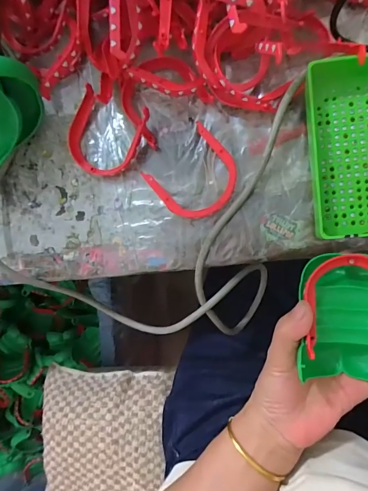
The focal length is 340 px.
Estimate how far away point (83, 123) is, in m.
0.323
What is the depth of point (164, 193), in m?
0.317
